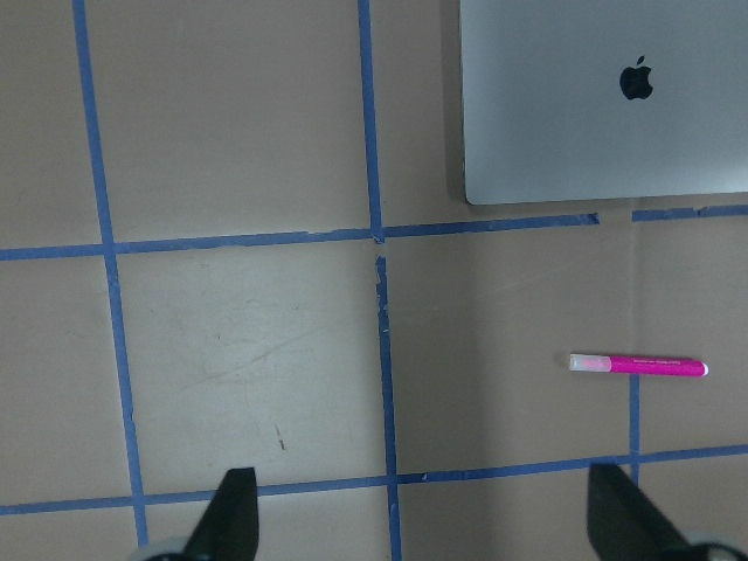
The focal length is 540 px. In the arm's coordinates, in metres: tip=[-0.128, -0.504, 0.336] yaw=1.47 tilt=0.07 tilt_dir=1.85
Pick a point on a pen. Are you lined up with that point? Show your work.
Pen: pixel (639, 366)
Going straight down, the gripper lands at: (369, 312)
Gap right in the image ≈ 0.256 m
Gap up in the image ≈ -0.060 m
Image right, in the arm's axes = (cos(yaw), sin(yaw)) = (cos(1.47), sin(1.47)) = (0.101, 0.995)
Image up, in the arm's axes = (-sin(yaw), cos(yaw)) = (-0.995, 0.101)
Move = gap right × image right + gap up × image up = 0.256 × (0.101, 0.995) + (-0.060) × (-0.995, 0.101) = (0.086, 0.249) m
New position = tip + move = (-0.128, -0.504) + (0.086, 0.249) = (-0.042, -0.255) m
Distance to move = √(0.086² + 0.249²) = 0.263 m
Lined up (within 0.02 m)? 0.263 ≥ 0.02, so no
